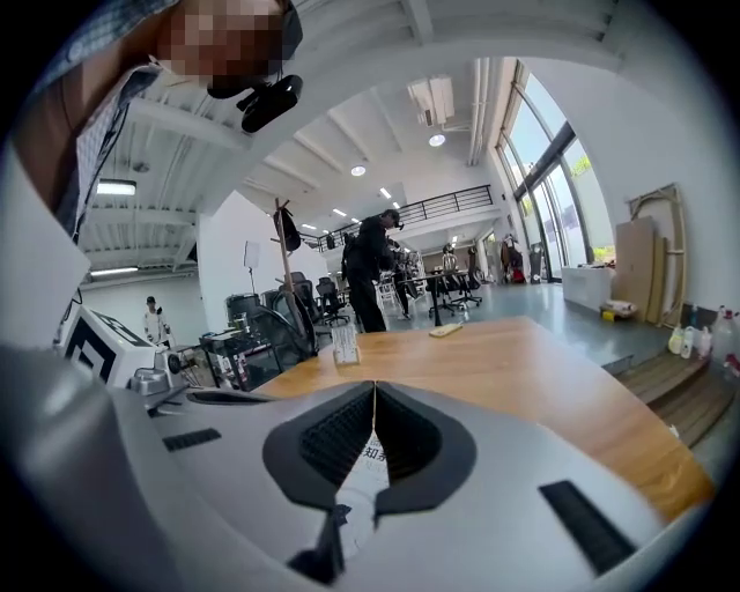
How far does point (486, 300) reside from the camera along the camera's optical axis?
124.76 inches

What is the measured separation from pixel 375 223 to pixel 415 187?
16.234 ft

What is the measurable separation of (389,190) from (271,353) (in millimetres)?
6056

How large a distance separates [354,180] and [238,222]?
418.4 centimetres

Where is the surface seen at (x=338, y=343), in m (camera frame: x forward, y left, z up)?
(0.651, 0.136, -0.184)

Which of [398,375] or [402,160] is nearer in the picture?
[398,375]

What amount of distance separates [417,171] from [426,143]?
3.159 ft

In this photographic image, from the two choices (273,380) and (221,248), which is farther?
(221,248)

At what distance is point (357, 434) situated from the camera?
80mm

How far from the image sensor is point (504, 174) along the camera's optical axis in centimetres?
363.1

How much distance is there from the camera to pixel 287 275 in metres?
1.016

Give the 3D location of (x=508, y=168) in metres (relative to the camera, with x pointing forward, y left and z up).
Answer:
(3.435, -3.729, 3.556)

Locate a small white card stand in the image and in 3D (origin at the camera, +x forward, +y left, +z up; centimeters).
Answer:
(343, 343), at (64.6, 11.3, -18.2)

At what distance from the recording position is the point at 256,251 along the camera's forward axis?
8.048 feet

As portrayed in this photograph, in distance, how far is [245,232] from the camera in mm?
2984

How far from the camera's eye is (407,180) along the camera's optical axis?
5.320 meters

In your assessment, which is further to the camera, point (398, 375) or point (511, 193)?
point (511, 193)

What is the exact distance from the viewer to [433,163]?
15.999ft
